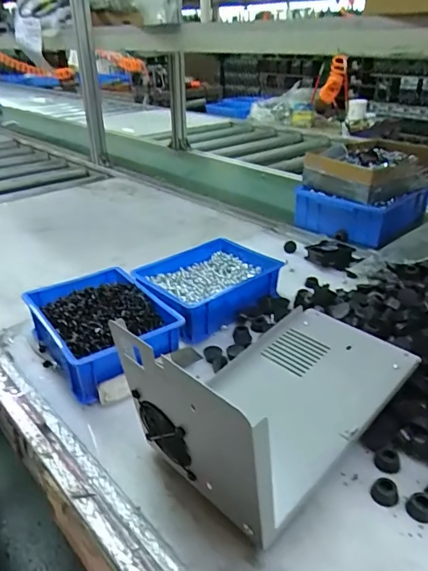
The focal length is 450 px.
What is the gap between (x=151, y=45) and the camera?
1.029m

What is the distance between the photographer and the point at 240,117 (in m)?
2.290

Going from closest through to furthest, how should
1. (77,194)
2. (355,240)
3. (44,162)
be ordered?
(355,240), (77,194), (44,162)

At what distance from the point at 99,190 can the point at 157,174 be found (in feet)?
0.751

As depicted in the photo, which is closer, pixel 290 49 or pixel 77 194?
pixel 290 49

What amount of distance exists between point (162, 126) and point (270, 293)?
6.384 ft

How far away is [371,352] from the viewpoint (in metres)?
0.511

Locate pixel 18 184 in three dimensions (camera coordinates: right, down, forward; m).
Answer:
(-0.577, -0.299, 1.326)

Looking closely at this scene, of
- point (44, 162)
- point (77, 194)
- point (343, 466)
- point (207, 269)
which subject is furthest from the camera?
point (44, 162)

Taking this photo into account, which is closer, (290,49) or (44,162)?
(290,49)

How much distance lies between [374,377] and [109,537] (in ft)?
1.009

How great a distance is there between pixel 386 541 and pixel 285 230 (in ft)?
2.236

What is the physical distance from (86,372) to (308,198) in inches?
24.75

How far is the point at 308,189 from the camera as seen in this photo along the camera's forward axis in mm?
943

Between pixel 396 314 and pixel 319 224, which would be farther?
pixel 319 224

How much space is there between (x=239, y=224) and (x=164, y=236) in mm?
171

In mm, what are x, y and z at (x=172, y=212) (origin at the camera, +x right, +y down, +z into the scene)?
(-98, -174, 1072)

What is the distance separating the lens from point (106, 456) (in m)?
0.454

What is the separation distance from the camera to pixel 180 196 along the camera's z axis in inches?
45.76

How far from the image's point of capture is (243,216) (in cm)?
105.1

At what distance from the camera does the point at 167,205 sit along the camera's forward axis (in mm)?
1129

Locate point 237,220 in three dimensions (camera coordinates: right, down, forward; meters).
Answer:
(0.055, -0.148, 1.026)

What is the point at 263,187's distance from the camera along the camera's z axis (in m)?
1.348
